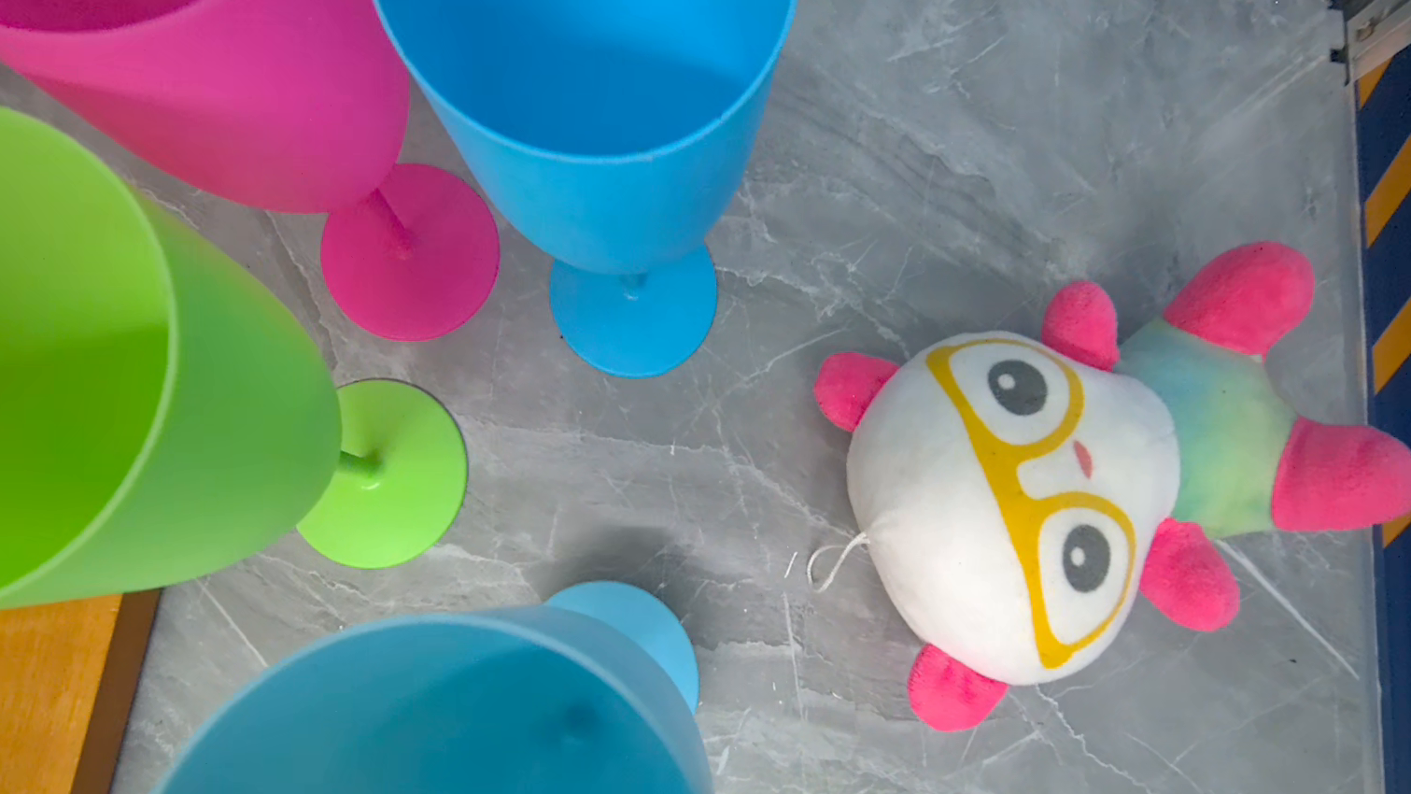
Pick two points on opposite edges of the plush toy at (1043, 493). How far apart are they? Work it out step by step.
True span: about 17.7 cm
Edges: (870, 552), (1294, 410)
Apparent span = sqrt((1294 - 870)^2 + (552 - 410)^2) = 447 px
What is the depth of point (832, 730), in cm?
27.5
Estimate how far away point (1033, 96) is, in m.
0.310
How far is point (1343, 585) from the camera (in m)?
0.301
